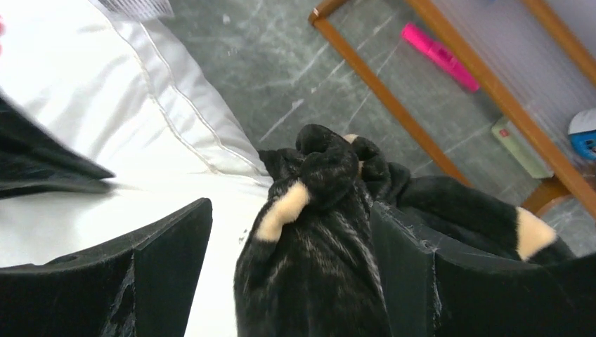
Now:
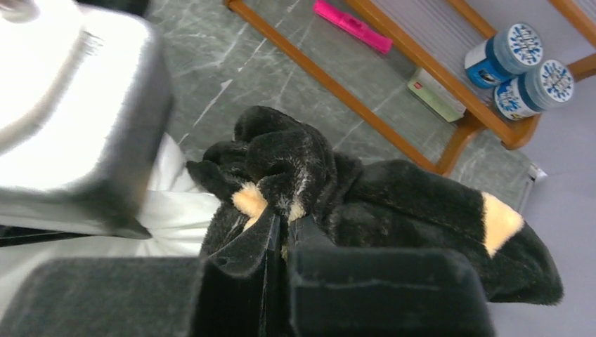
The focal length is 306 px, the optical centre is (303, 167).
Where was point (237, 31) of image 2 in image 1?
[317, 49]
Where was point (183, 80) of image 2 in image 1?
[256, 95]
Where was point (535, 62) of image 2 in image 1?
out of view
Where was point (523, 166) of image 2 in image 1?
out of view
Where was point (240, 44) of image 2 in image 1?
[317, 64]
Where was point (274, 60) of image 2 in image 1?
[349, 83]
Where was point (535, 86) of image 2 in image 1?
out of view
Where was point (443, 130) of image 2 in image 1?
[523, 185]
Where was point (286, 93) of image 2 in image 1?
[356, 120]
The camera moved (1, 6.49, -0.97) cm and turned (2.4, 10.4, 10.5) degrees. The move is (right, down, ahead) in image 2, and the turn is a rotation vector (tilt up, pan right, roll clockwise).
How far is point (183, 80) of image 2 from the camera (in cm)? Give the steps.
In image 1: (256, 95)
Lens distortion: small
Corrected for the turn = (256, 95) rotated by (-2.4, -10.4, -10.5) degrees = (186, 120)
Shift in y = 120 - 80 = 40 px
Pixels from centre = 120 - 167 = -47 px
Depth = (focal length · move down - pixels from centre · move ahead) / shift = (306 · 6.49 - (-47) · (-0.97)) / 40 = (1985.94 - 45.59) / 40 = 1940.35 / 40 = 48.5 cm
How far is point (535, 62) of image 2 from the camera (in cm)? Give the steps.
In image 1: out of view, so can't triangulate
Estimated depth ≈ 38.7 cm
